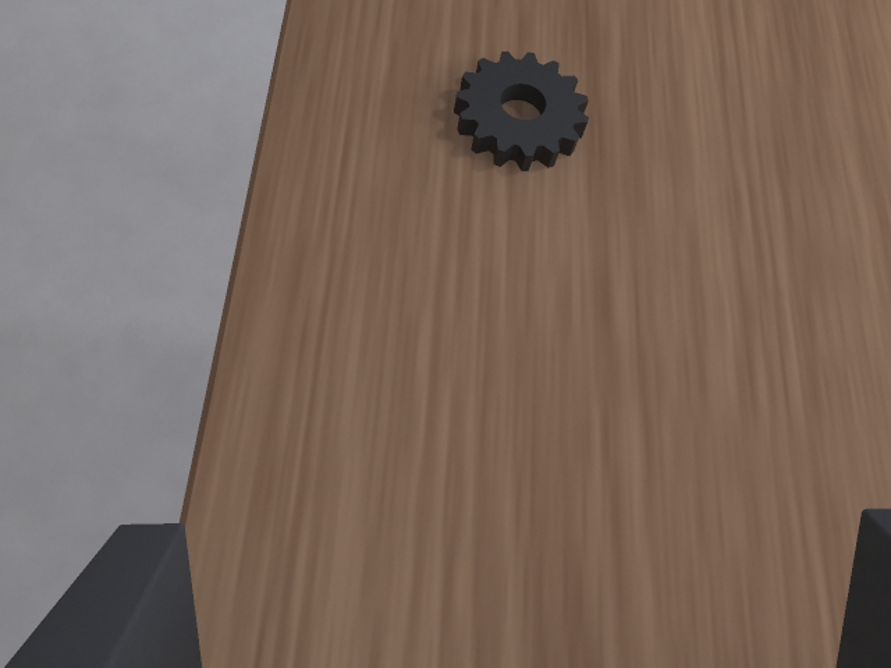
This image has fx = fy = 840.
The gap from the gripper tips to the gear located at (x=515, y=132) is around 17 centimetres.
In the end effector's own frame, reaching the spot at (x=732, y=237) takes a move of 8 centimetres right, 1 centimetre up and 16 centimetres forward.
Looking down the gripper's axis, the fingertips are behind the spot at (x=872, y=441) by 12 centimetres.
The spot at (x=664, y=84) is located 21 centimetres from the end effector's fingertips.
